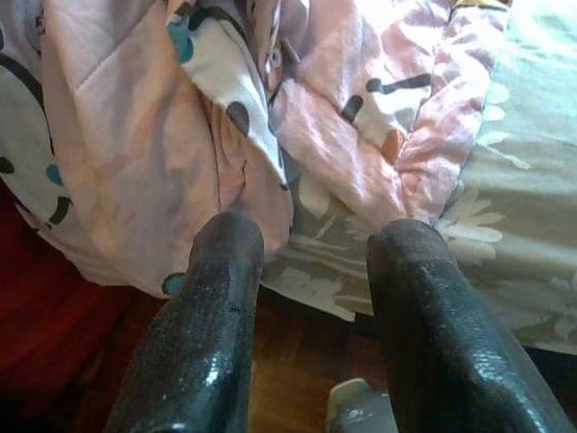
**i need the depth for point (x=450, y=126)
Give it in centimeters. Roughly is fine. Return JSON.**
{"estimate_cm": 30}

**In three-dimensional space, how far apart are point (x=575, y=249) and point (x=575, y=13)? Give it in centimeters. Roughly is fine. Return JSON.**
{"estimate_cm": 20}

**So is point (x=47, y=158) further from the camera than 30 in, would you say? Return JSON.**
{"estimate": false}

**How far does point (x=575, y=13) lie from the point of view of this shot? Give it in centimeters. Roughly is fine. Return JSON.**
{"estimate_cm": 35}

